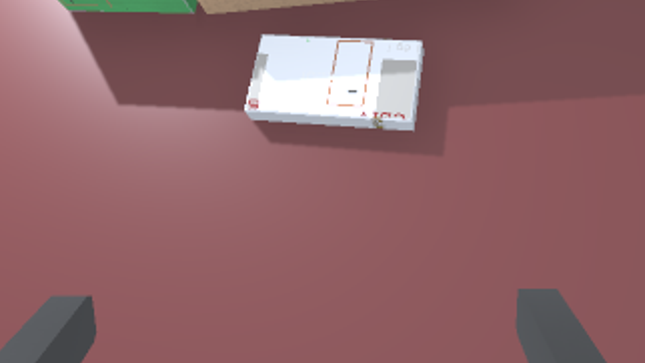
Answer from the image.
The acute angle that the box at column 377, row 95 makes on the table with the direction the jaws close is 9°.
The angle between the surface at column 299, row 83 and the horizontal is 0°.
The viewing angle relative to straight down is 23°.
